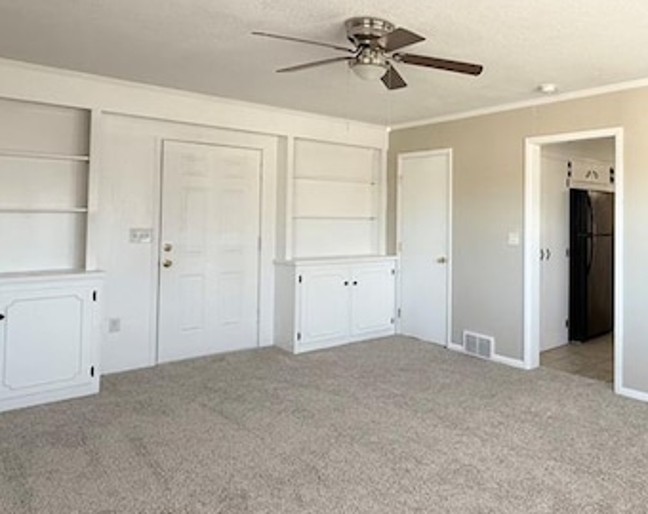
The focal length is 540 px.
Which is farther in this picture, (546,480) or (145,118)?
(145,118)

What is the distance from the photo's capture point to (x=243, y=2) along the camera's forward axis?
2725 millimetres

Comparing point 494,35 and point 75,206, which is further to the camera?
point 75,206

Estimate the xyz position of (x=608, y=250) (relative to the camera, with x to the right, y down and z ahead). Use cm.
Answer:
(326, -6, 571)

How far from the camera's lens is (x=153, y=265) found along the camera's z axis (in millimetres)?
5176

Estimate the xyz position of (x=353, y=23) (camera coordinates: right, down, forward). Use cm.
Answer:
(16, -123, 277)

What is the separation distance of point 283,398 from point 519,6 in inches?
121

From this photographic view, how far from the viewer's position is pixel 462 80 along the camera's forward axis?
3.86 metres

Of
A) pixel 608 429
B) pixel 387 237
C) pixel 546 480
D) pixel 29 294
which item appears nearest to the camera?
pixel 546 480

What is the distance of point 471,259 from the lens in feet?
16.9

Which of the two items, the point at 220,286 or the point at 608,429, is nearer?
the point at 608,429

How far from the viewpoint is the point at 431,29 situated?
2.83 metres

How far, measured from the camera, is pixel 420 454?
3112mm

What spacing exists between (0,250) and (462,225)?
3.73 meters

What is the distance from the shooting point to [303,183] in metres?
5.90

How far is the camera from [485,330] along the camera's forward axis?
505 cm

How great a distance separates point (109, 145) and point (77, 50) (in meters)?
1.18

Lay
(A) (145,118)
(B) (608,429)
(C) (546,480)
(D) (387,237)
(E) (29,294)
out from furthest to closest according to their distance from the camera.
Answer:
(D) (387,237) → (A) (145,118) → (E) (29,294) → (B) (608,429) → (C) (546,480)

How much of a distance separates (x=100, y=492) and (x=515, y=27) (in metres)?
3.11

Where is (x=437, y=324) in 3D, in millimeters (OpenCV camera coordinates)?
(1209, 692, 5610)

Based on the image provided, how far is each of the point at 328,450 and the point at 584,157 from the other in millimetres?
4092

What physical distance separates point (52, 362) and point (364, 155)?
3.56 metres

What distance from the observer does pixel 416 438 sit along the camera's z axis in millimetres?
3322
